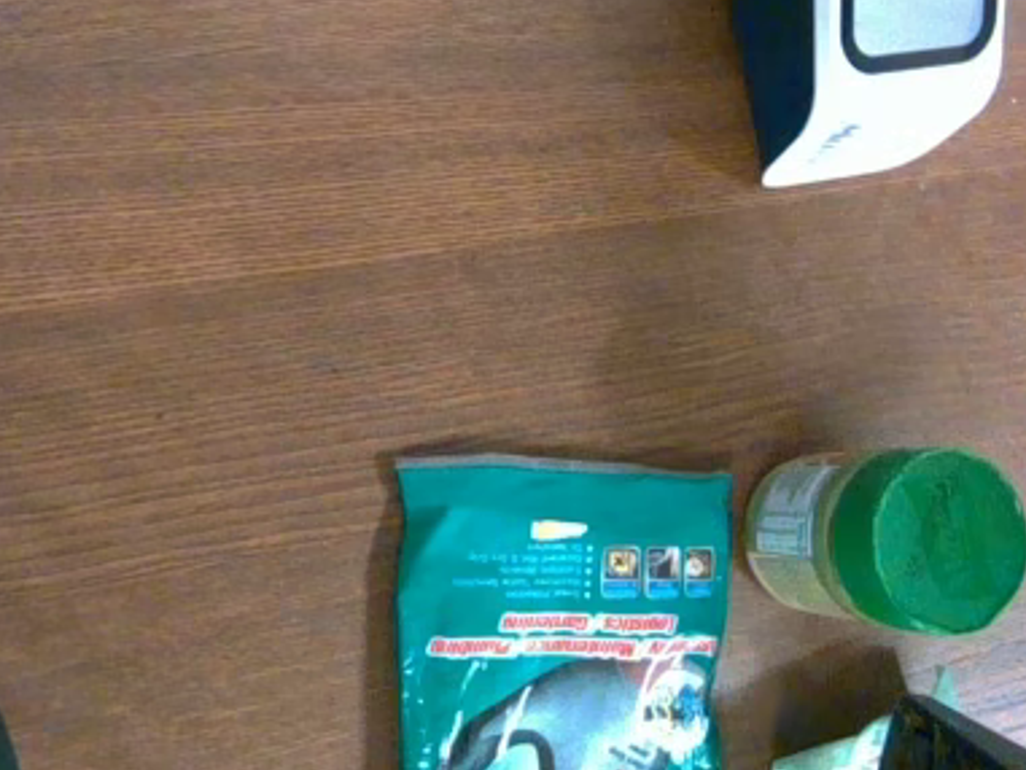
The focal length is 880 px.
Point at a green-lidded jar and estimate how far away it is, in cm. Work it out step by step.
Location: (887, 531)
Edge pixels: (885, 450), (885, 625)
Apparent span = 625 − 450 = 175 px
True span ≈ 6.2 cm
Distance = focal length × true span ÷ apparent span = 880 × 6.2 ÷ 175 = 31.2 cm
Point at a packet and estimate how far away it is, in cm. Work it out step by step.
Location: (564, 553)
Edge pixels: (402, 691), (706, 691)
Apparent span = 706 − 402 = 304 px
True span ≈ 12.2 cm
Distance = focal length × true span ÷ apparent span = 880 × 12.2 ÷ 304 = 35.3 cm
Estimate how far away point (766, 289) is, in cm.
39.0
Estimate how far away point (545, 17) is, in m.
0.37
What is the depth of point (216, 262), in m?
0.34
